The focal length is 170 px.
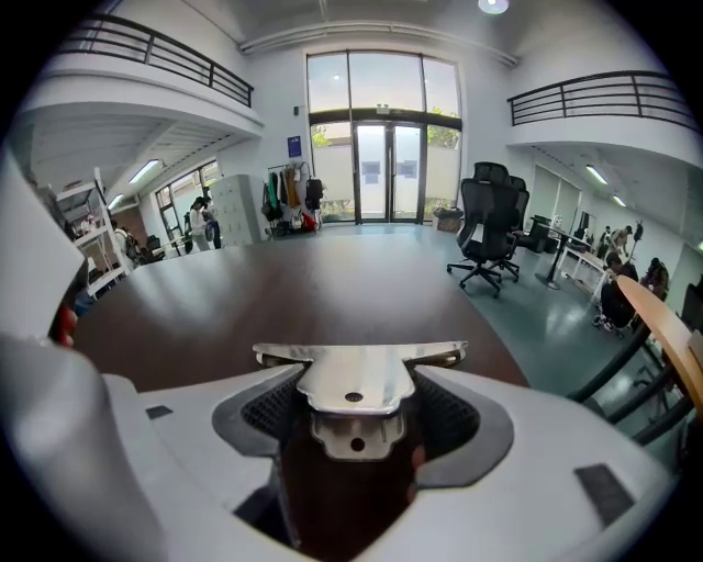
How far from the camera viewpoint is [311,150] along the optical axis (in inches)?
114.64

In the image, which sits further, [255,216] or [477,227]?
[255,216]

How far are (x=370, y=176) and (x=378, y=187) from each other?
306 mm

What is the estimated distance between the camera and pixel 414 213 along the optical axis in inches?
148.60

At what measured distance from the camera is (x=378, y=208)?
12.274ft

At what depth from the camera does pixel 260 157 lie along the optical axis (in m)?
2.761

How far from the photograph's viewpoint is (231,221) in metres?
3.107

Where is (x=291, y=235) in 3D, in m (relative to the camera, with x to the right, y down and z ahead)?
(-1.402, -1.093, 3.424)

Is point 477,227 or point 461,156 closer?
point 477,227

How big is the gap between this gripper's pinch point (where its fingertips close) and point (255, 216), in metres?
4.389

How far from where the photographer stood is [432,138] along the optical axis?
2.776m

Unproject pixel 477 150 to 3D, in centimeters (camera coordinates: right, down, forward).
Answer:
(271.5, -299.2, 256.5)

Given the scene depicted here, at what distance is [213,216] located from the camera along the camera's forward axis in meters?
2.783

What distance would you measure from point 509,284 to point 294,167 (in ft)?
13.239

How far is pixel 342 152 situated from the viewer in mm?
3027

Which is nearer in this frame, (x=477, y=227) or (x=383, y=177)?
(x=477, y=227)

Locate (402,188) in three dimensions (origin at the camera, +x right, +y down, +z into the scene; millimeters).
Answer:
(1104, -2266, 3465)

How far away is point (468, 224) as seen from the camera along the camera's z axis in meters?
1.285

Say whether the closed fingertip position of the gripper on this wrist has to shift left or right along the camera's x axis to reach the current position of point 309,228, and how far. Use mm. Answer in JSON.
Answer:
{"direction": "left", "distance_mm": 1026}

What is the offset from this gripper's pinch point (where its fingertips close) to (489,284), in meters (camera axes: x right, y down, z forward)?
(1.507, -0.055, 1.450)

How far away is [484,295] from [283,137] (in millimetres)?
4361

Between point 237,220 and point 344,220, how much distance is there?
2497 millimetres

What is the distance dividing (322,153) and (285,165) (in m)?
0.868

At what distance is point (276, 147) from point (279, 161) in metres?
0.323
